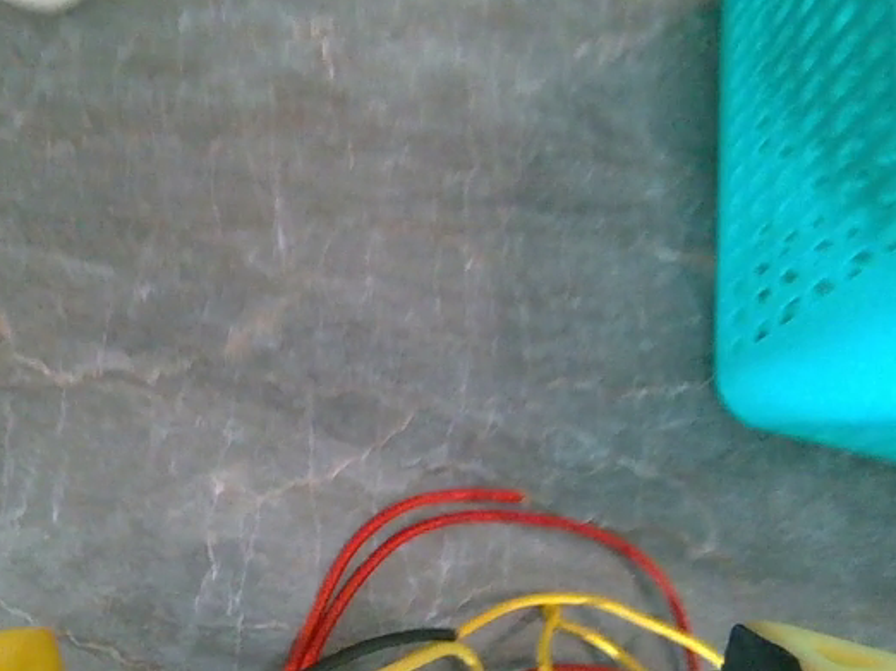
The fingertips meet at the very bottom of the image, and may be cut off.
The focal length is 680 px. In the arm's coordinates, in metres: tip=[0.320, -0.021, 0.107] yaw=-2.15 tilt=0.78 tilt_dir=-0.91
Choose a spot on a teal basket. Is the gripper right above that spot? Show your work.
Teal basket: pixel (828, 90)
Where the gripper would land: (289, 632)
Offset right in the image ≈ 0.132 m
Offset up in the image ≈ 0.139 m
Image right, in the arm's axes = (cos(yaw), sin(yaw)) = (cos(-2.15), sin(-2.15)) = (-0.547, -0.837)
Image up, in the arm's axes = (-sin(yaw), cos(yaw)) = (0.837, -0.547)
Move = offset right × image right + offset up × image up = 0.132 × (-0.547, -0.837) + 0.139 × (0.837, -0.547) = (0.044, -0.187) m
New position = tip + move = (0.320, -0.021) + (0.044, -0.187) = (0.364, -0.208) m
Distance to move = √(0.044² + (-0.187)²) = 0.192 m
Lined up (within 0.02 m)? 0.192 ≥ 0.02, so no
